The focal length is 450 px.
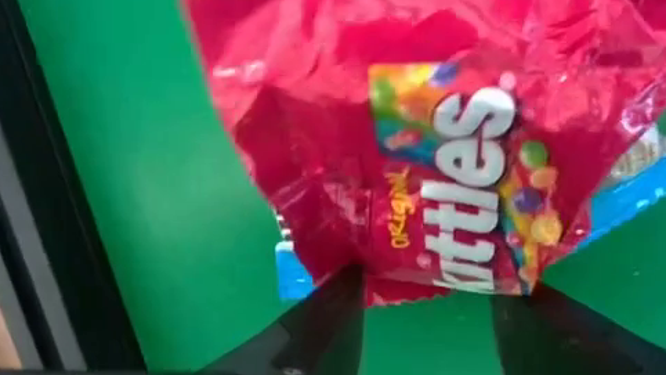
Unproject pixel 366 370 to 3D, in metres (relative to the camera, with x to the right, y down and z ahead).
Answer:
(0.009, 0.048, 0.116)

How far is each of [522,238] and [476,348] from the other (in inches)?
1.99

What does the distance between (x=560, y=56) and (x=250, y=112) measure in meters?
0.045

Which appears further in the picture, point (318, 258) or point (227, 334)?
point (227, 334)

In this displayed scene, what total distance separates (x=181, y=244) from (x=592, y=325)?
0.100 meters

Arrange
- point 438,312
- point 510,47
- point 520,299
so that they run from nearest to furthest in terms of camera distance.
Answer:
point 510,47 < point 520,299 < point 438,312

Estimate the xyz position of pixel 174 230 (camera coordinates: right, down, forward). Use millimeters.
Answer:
(-42, 12, 124)

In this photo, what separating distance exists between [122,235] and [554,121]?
0.114 meters

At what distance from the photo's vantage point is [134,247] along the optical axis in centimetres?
12.7

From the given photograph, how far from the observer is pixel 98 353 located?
4.78 inches

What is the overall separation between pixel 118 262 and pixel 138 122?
0.040 meters

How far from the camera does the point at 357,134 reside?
0.069 metres

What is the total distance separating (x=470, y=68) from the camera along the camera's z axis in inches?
2.37

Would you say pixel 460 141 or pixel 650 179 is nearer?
pixel 460 141

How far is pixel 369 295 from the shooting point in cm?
9.7

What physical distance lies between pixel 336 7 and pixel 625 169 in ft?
0.214

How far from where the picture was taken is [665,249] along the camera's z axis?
0.095m

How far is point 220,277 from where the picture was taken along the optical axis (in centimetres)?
12.2

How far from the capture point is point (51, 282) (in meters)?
0.117

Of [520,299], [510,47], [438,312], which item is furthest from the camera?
[438,312]

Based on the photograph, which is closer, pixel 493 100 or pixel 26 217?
pixel 493 100

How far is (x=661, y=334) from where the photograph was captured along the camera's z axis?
3.80 inches

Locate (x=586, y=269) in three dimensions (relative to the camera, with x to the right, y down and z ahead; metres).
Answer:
(0.061, 0.019, 0.101)
